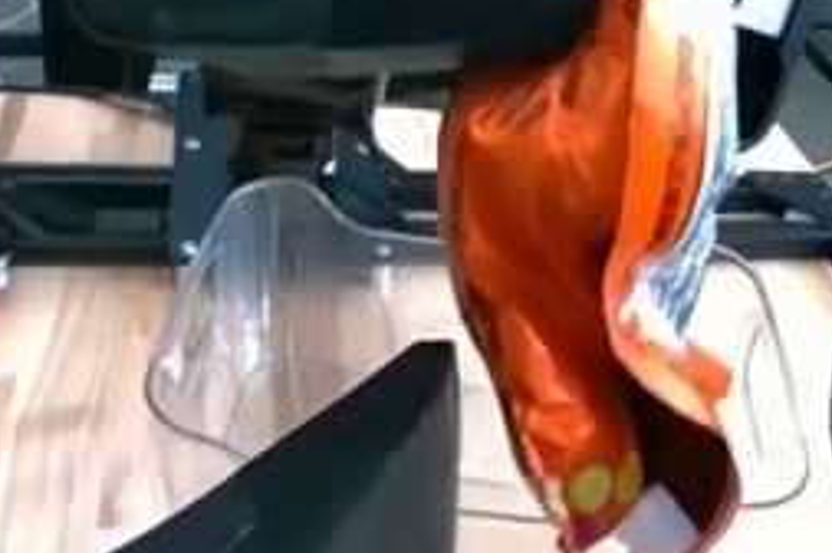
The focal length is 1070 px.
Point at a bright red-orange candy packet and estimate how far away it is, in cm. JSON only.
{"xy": [603, 172], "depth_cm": 9.6}
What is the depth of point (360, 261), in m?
0.628
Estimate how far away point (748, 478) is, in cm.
55.0
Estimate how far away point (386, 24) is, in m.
0.110
